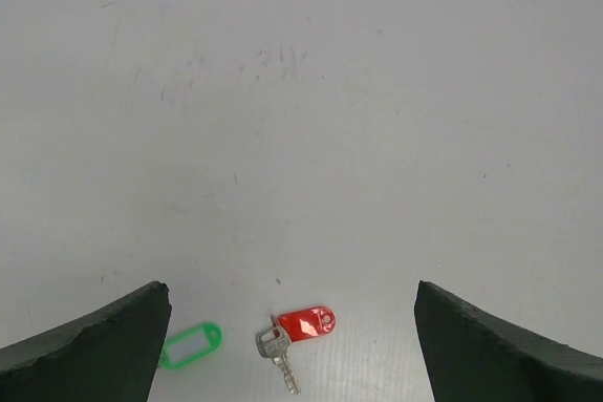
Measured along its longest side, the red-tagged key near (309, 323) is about four centimetres.
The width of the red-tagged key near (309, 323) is two centimetres.
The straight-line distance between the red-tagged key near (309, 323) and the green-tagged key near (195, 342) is nine centimetres.
